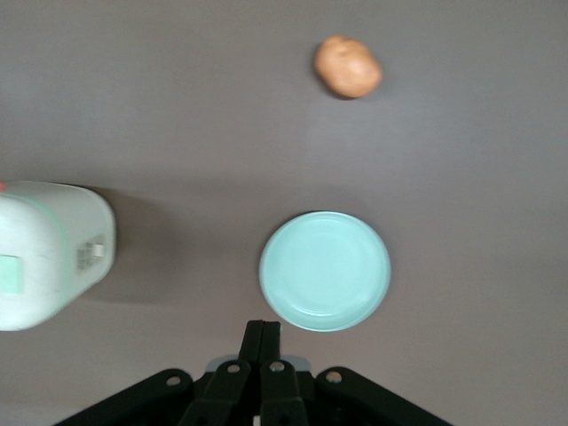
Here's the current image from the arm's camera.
Q1. Quick one: depth of the spot at 493,70?
A) 302 millimetres
B) 502 millimetres
A1. B

Q2. What is the direct line distance between the spot at 496,256 and the spot at 517,327?
A) 229 millimetres
B) 138 millimetres
C) 635 millimetres
D) 382 millimetres
A2. B

Q3. Quick one: depth of the spot at 552,178?
A) 530 millimetres
B) 95 millimetres
C) 168 millimetres
D) 299 millimetres
A3. A

Q4. Determine whether the spot at 496,256 is located at a distance greater than 1000 millimetres from the camera.
A) No
B) Yes
A4. A

Q5. How far back from the lens is the spot at 517,327?
A) 55 millimetres
B) 577 millimetres
C) 121 millimetres
D) 264 millimetres
A5. B

